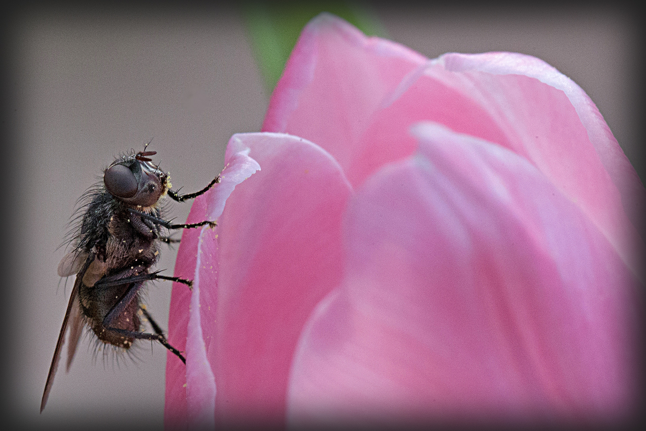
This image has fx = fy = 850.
Query: What distance is there between the fly seen at (118, 257) and point (198, 354)? A rough figure will do. Answer in a sentence.
Result: As the crow flies, the fly seen at (118, 257) to point (198, 354) is 0.01 m.
Query: I'd like the distance from the camera to the fly seen at (118, 257). A rough figure will do. Answer in a sentence.
Result: The fly seen at (118, 257) sits 0.03 m from the camera.
Query: Are the camera and point (198, 354) more than 0.04 m apart? Return a boolean.
Result: false
Query: Between point (92, 237) and point (248, 328), how far is it? A rough figure will do. Answer in a sentence.
Result: Measured point to point, point (248, 328) and point (92, 237) are 0.01 m apart.
Query: What's the depth of point (561, 247) in this frame? A rough figure will do. Answer in a sentence.
Result: By my estimate, point (561, 247) is 0.02 m from the camera.
Query: distance from camera to point (248, 328)? A rough figure will do. Answer in a sentence.
Result: Along the camera's viewing axis, point (248, 328) is 0.02 m out.
Query: Need depth of point (92, 237) from the camera. A rough figure will do. Answer in a sentence.
Result: The distance between the lens and point (92, 237) is 0.03 m.
